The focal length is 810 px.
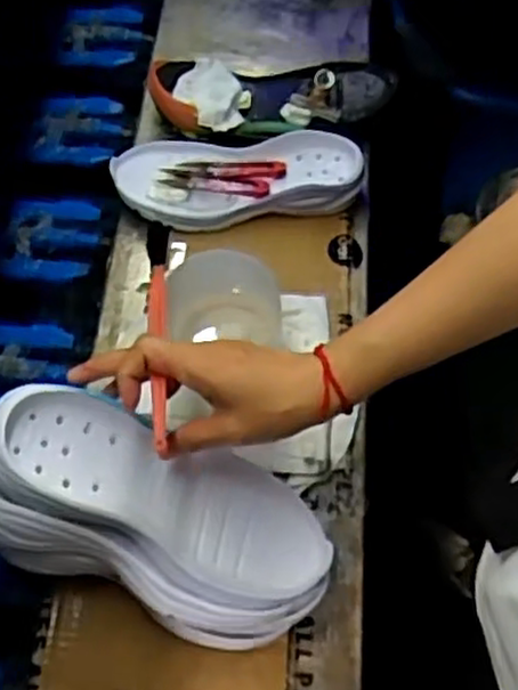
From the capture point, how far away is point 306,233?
29.91 inches

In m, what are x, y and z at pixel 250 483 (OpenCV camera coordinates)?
(-0.006, 0.095, 0.576)

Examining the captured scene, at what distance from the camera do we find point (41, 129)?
867 millimetres

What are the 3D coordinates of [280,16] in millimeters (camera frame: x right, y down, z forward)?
(25, -380, 907)

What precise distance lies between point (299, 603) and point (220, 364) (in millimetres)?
179

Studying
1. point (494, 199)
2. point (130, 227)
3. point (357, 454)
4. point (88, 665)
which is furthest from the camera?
point (494, 199)

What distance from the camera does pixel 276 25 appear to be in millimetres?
899

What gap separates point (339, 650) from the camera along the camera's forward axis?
60.8cm

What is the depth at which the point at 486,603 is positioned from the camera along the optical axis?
18.94 inches

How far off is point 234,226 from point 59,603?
1.166 feet

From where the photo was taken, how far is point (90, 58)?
94.0cm

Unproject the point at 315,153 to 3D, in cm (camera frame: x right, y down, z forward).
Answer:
(5.4, -18.5, 76.7)

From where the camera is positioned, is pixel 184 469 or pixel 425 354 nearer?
pixel 425 354

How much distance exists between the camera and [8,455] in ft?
1.658

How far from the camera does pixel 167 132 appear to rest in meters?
0.822

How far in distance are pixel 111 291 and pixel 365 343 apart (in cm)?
34.1

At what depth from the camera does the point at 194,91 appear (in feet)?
2.600

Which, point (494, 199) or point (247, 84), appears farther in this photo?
point (494, 199)

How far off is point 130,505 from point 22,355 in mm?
269

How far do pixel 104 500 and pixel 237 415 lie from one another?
11.2 centimetres

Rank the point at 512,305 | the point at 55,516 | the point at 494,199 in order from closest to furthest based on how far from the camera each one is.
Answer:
the point at 512,305
the point at 55,516
the point at 494,199

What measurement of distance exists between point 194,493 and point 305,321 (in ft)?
0.688

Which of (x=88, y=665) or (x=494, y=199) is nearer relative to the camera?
(x=88, y=665)
